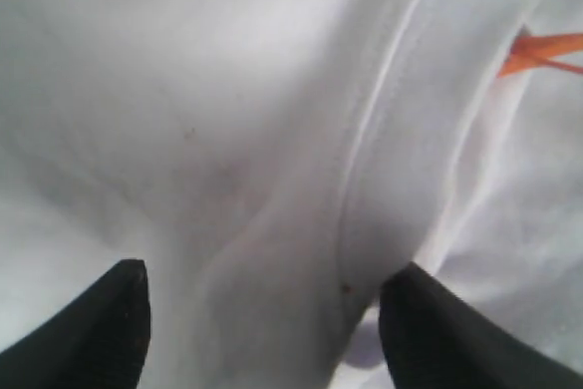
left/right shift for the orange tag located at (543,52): 2.6 inches to the right.
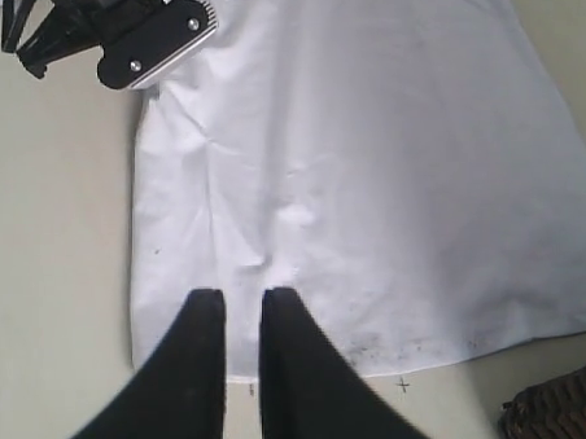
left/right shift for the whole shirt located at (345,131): 3.5 inches to the right.
